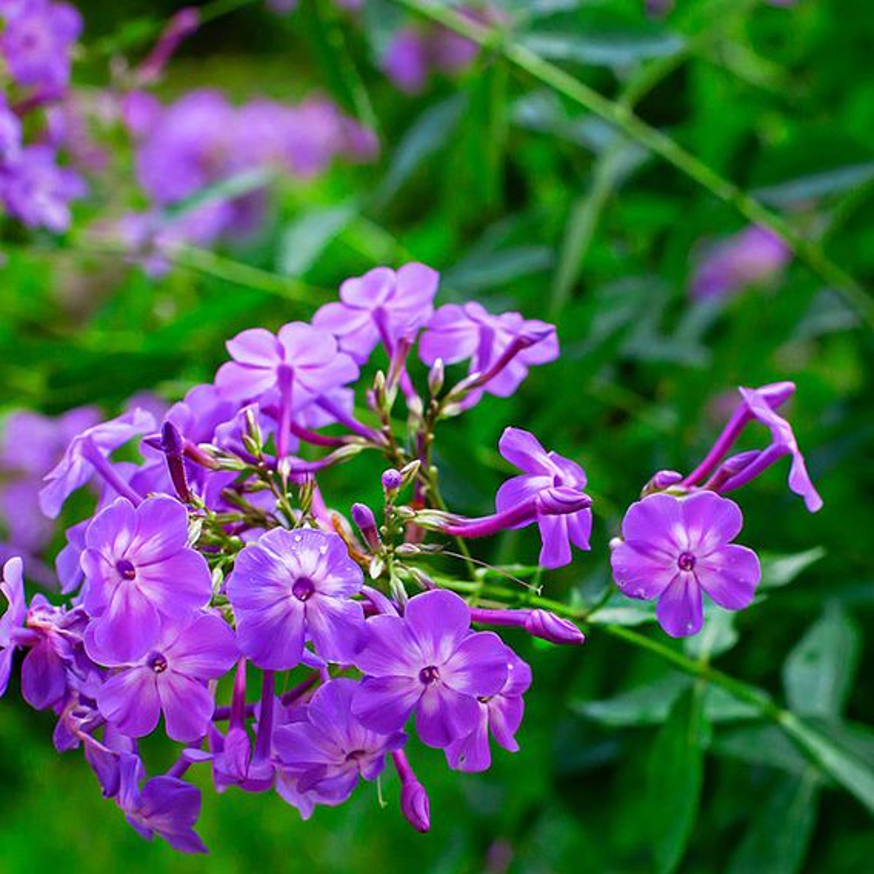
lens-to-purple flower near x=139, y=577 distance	29.4 cm
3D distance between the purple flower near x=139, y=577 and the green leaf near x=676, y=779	13.3 cm
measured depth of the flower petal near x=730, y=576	30.7 cm
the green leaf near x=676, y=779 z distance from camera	38.3 cm
